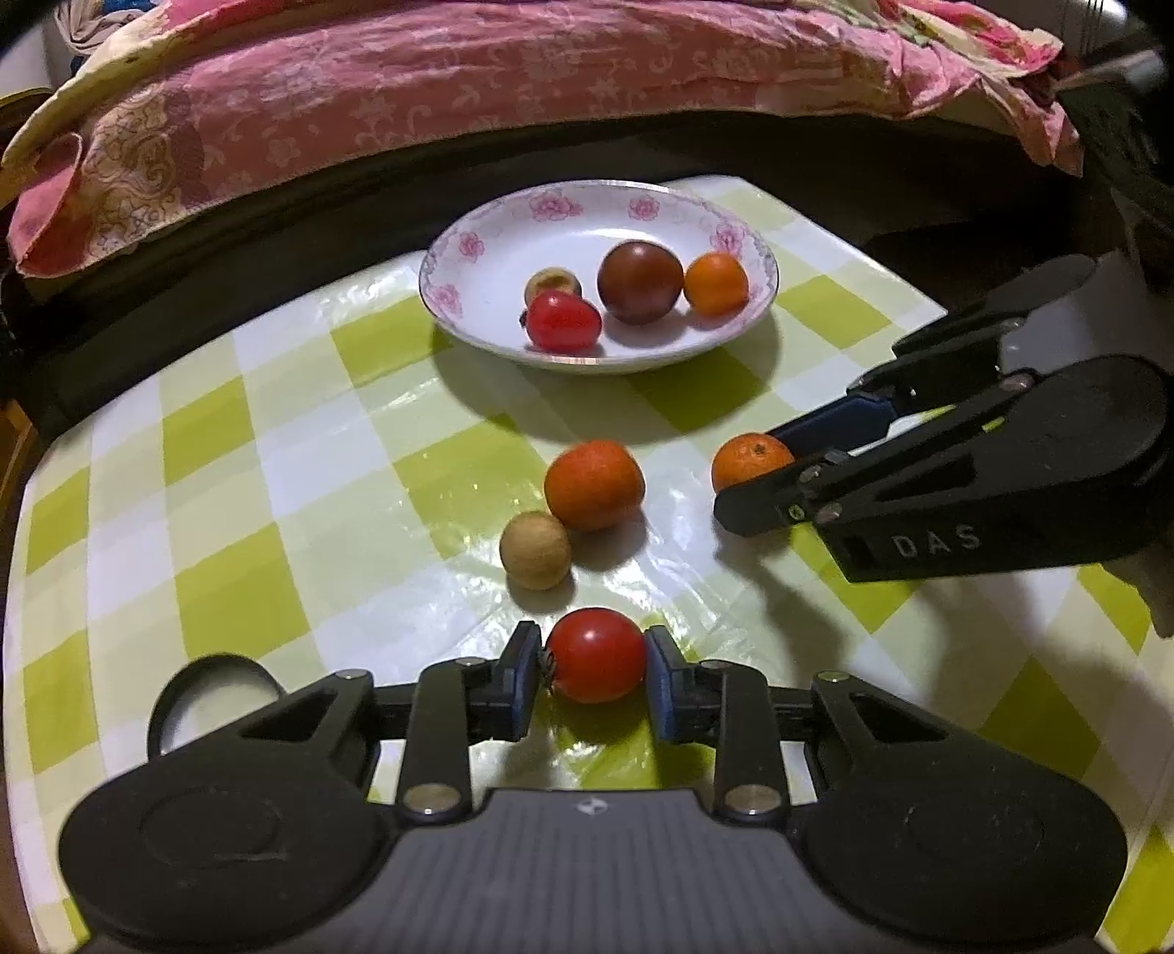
The tan longan at pixel <535, 551> is roughly 0.024 m across.
Out of the pink quilt at pixel <439, 80> and the red tomato at pixel <596, 654>, closest to the camera is the red tomato.
The tan longan at pixel <535, 551> has a depth from the camera of 0.175 m.
